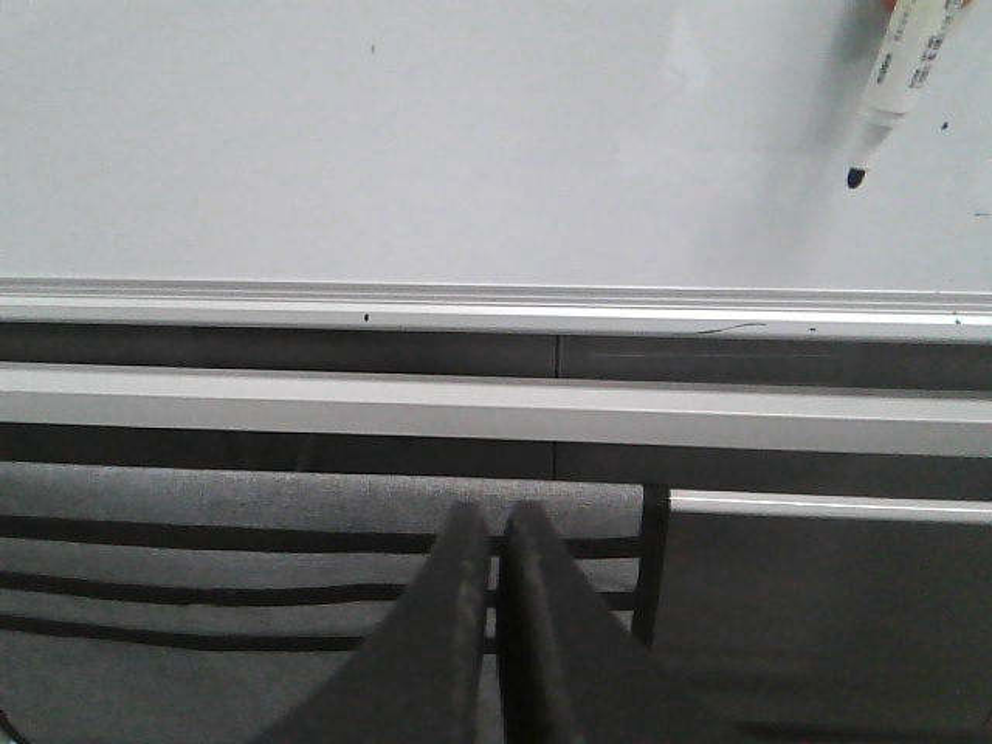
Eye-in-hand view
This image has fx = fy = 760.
Question: Would you say the white marker is left or right of the gripper? Use a full sentence.
Answer: Aligning the TCP with the white marker requires a shift to the right.

Question: How far into the scene is the white marker, counting from the camera? Use a full sentence.
Answer: The distance from the camera to the white marker comes out to 21.4 centimetres.

